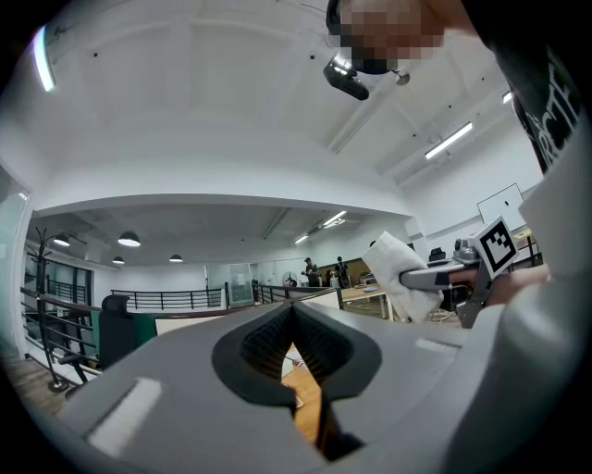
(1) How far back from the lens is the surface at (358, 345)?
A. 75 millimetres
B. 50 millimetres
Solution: B
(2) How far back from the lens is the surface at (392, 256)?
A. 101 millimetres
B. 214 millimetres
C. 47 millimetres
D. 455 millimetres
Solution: B
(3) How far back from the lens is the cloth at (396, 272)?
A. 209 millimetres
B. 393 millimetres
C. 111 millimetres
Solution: A
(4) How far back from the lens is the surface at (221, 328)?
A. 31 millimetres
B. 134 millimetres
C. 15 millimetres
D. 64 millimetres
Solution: D
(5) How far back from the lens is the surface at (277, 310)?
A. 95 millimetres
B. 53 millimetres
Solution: A
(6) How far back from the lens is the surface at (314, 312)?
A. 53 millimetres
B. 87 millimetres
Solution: B
